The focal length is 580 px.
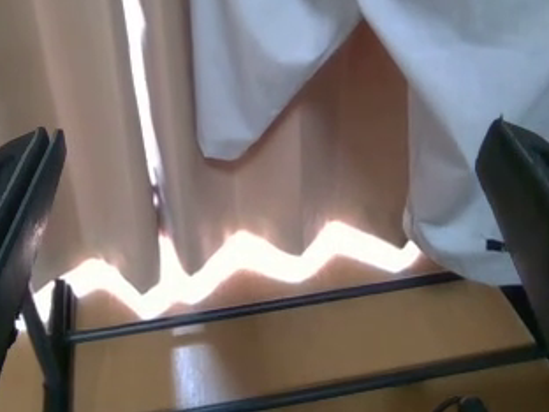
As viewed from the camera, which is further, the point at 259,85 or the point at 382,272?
the point at 382,272

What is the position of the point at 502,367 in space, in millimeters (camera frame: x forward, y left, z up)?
(906, -337, -239)

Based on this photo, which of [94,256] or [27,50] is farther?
[94,256]

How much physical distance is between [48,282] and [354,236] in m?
0.516

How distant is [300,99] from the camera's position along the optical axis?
0.774m

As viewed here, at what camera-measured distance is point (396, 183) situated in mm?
921

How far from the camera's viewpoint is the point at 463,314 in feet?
3.192

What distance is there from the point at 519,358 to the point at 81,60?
2.517ft

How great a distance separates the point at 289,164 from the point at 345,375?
0.326 m

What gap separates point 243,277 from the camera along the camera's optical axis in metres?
0.995

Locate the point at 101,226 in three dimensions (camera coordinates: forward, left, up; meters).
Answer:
(0.904, 0.279, -0.032)

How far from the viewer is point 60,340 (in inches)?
33.94

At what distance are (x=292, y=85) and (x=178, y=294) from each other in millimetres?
452

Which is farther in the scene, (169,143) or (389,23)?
(169,143)

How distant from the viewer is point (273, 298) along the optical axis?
975 mm

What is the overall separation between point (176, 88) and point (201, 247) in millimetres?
294

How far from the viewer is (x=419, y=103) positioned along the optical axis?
1.858 ft

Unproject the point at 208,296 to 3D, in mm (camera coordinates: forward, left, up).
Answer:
(972, 114, -151)

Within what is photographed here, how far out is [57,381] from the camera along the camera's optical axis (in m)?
0.808

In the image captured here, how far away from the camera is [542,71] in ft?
1.601

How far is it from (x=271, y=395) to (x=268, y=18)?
1.746 feet
